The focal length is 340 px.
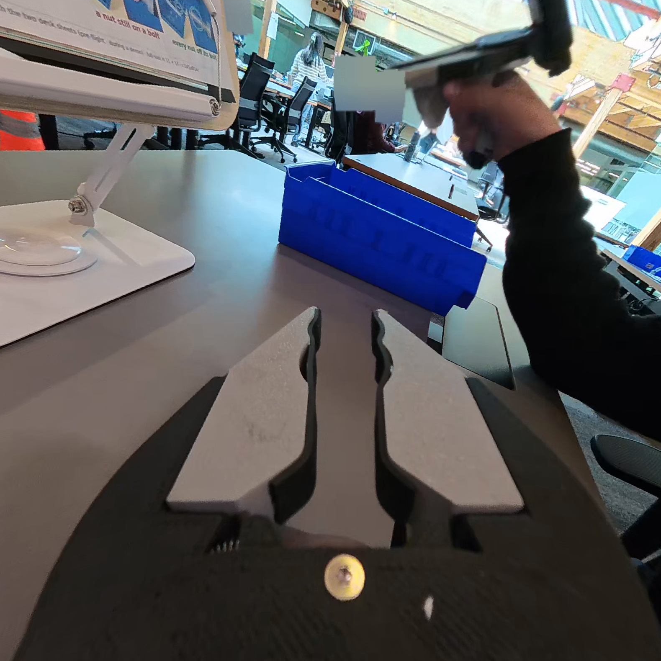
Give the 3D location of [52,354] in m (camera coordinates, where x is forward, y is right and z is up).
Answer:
(0.231, -0.180, -0.017)

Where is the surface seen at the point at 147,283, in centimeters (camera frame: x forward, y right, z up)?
(32.0, -16.5, 4.2)

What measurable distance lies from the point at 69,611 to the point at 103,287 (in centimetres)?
29.8

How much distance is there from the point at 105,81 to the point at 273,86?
4847 mm

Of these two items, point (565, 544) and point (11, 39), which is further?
point (11, 39)

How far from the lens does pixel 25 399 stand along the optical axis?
0.660 feet

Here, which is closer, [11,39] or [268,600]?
[268,600]

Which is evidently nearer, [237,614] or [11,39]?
[237,614]

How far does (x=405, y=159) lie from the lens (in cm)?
278.0

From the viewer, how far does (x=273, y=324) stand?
0.335m

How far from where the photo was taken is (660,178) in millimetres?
4573

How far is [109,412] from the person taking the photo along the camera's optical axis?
0.687 feet

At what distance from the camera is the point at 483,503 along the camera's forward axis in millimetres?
61

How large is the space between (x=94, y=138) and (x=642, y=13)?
6.855m

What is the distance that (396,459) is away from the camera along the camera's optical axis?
70mm

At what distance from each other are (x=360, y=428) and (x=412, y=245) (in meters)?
0.267

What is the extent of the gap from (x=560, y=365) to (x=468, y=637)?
460 millimetres

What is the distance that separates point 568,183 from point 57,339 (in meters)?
0.478

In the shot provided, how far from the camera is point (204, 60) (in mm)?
299

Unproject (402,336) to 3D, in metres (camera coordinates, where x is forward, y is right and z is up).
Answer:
(0.111, 0.025, -0.002)

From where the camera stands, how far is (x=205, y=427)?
8.0 cm
